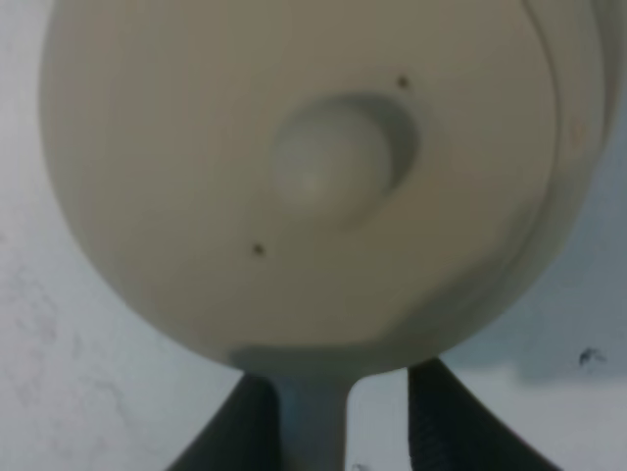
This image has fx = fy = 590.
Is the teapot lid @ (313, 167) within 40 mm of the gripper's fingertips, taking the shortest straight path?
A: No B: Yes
A
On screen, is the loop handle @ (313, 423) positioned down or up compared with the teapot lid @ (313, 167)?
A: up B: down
B
